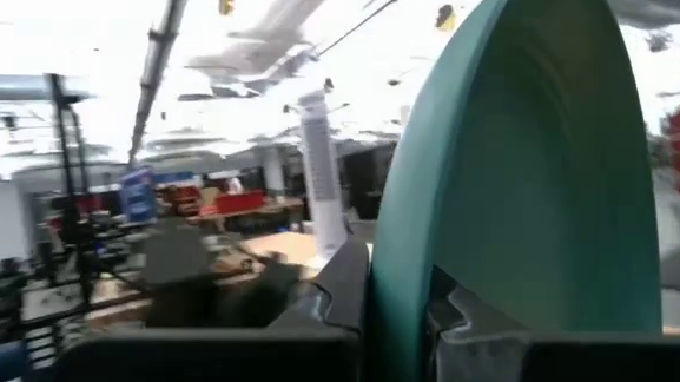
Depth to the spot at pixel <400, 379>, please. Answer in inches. Close to 2.7 inches.
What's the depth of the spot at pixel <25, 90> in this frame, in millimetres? That's 3832 millimetres.
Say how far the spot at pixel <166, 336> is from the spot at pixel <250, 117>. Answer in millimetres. Approximately 4760 millimetres.
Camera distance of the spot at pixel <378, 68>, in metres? Its depth is about 4.324 metres.
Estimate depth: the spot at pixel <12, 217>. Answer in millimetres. The camera is 3755 millimetres from the spot at pixel <12, 217>.
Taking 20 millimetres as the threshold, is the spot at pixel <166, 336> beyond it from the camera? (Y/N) Y.
